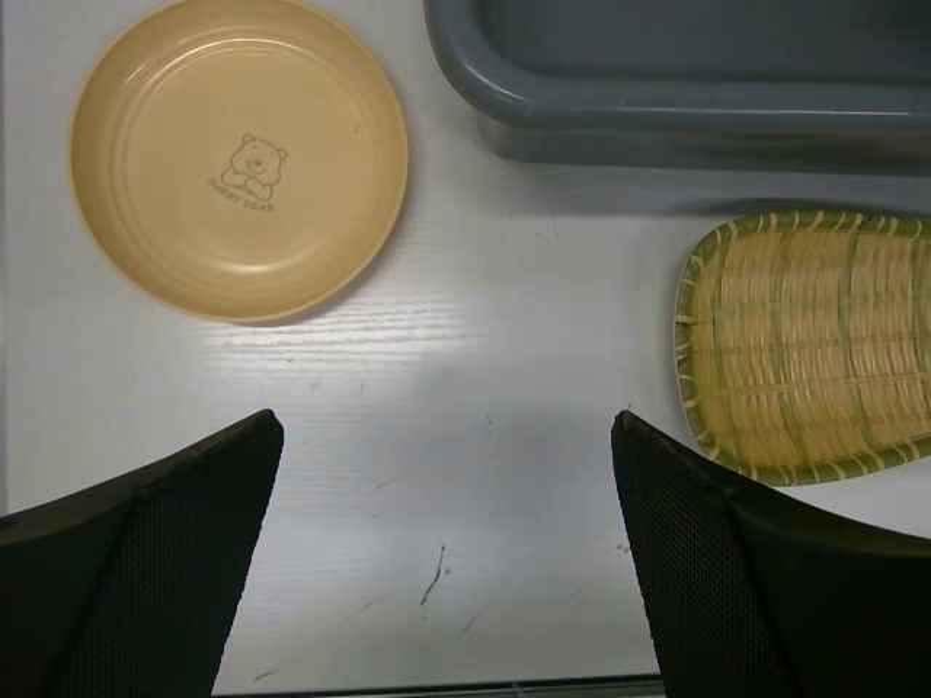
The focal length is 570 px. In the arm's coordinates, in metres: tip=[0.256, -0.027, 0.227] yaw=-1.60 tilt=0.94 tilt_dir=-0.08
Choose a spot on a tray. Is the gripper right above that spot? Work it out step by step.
Tray: at (808, 351)
Spot straight below the gripper: (432, 399)
Gap right in the picture ≈ 0.242 m
Gap up in the picture ≈ 0.034 m
Picture right, in the arm's axes = (cos(yaw), sin(yaw)) = (cos(-1.60), sin(-1.60)) = (-0.029, -1.000)
Picture up, in the arm's axes = (-sin(yaw), cos(yaw)) = (1.000, -0.029)
Move = gap right * picture right + gap up * picture up = 0.242 * (-0.029, -1.000) + 0.034 * (1.000, -0.029) = (0.027, -0.243) m
Target = tip + move = (0.256, -0.027) + (0.027, -0.243) = (0.283, -0.270) m
Length of the move = sqrt(0.027^2 + (-0.243)^2) = 0.244 m
Lined up (within 0.02 m)? 0.244 >= 0.02, so no
